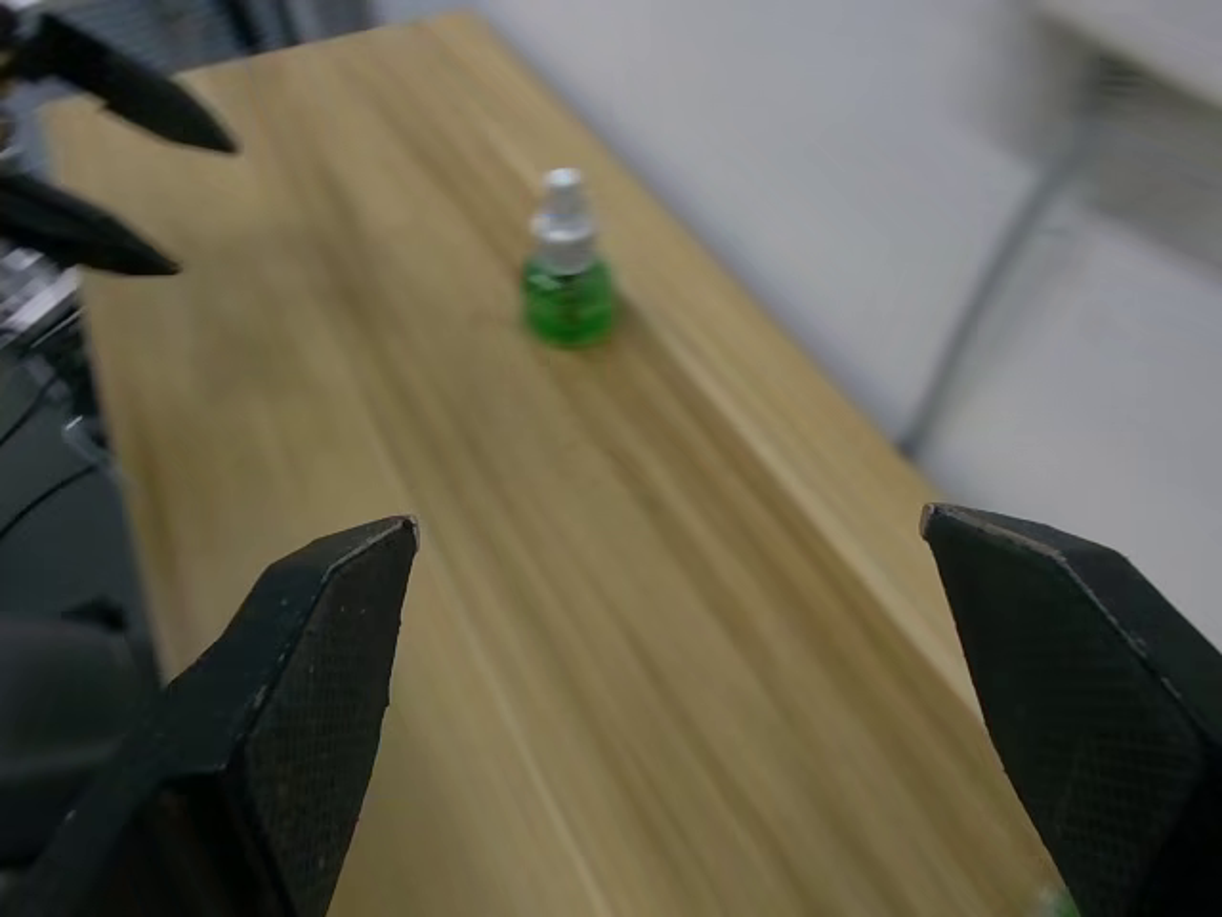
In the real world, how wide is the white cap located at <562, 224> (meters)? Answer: 0.026 m
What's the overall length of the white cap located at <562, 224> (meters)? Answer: 0.044 m
